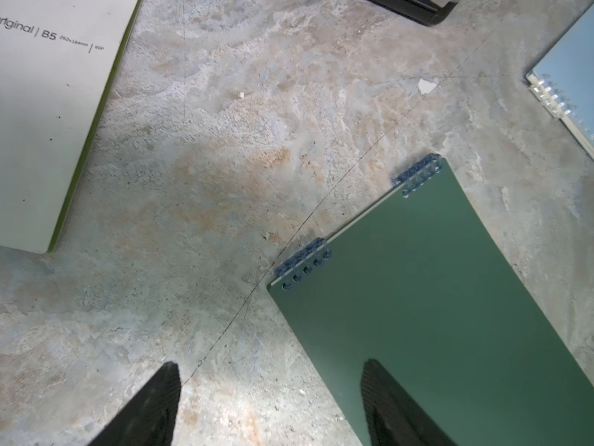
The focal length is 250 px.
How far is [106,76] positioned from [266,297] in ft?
0.641

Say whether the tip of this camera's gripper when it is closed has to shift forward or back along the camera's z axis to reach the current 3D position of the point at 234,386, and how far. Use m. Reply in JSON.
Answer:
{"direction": "forward", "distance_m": 0.069}

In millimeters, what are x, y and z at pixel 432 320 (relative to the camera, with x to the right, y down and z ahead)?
(106, 73, 210)

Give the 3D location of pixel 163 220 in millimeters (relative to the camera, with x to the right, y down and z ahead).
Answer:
(-96, -2, 168)

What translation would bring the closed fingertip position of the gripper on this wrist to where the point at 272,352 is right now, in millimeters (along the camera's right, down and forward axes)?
(-8, 33, 79)

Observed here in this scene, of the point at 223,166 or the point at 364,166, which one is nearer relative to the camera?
the point at 223,166

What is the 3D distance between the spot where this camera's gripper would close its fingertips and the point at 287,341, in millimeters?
88

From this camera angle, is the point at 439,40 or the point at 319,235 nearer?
the point at 319,235

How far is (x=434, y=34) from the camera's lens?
0.268 meters

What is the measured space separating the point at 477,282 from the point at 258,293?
18.6 centimetres

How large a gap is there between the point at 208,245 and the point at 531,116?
33.7cm

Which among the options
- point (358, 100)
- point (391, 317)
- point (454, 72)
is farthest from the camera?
point (454, 72)

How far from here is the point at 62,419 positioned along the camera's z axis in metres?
0.134

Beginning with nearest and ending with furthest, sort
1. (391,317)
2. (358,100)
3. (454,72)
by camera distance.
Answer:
1. (391,317)
2. (358,100)
3. (454,72)

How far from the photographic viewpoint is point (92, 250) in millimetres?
153

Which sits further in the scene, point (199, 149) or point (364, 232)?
point (364, 232)

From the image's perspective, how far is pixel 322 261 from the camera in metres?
0.194

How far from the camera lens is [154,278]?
0.160 meters

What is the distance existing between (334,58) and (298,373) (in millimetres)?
246

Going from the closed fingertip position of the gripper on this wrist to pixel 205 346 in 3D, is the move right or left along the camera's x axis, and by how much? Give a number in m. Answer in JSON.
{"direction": "left", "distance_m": 0.052}

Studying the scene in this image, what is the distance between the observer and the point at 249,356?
169 millimetres

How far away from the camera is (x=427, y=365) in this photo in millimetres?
202

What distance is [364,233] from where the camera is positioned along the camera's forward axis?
20.8cm

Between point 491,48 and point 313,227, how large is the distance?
0.269 meters

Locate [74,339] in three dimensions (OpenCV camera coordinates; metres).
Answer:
(-0.141, 0.069, 0.142)

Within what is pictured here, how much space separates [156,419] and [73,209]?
152 millimetres

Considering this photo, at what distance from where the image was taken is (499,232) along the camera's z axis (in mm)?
244
